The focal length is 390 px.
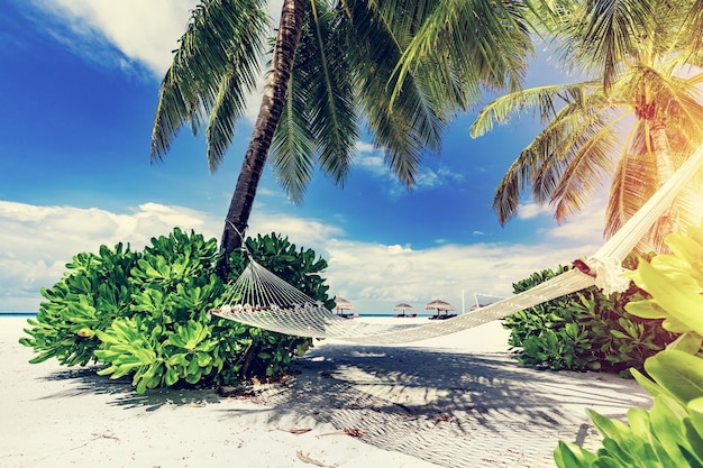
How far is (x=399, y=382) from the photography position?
9.73ft

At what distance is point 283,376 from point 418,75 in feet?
10.4

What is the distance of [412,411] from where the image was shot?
2.30m

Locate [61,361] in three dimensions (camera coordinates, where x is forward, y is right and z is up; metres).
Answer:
(2.90, -2.16, -0.95)

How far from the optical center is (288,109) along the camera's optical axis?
5.22 metres

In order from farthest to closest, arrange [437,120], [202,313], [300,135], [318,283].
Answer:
[300,135] → [437,120] → [318,283] → [202,313]

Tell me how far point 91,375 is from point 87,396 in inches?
26.3

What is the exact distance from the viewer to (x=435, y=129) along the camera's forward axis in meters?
4.38

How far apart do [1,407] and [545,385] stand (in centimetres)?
341

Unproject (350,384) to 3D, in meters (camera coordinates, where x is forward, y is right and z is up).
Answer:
(2.86, 0.00, -1.10)

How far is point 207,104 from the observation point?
436 centimetres

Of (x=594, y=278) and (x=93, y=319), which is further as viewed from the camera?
(x=93, y=319)

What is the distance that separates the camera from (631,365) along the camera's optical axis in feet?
10.2

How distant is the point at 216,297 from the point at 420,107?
3008mm

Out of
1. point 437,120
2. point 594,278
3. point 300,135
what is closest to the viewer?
point 594,278

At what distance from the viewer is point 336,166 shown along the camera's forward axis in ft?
18.6

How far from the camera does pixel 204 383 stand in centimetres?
262

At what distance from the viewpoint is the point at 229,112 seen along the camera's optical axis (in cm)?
489

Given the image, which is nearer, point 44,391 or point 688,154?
point 44,391

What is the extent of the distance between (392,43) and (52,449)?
4.06m

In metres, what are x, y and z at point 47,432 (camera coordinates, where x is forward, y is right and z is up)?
(1.82, -1.42, -0.93)

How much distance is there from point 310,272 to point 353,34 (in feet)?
8.99

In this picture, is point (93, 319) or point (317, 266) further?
point (317, 266)
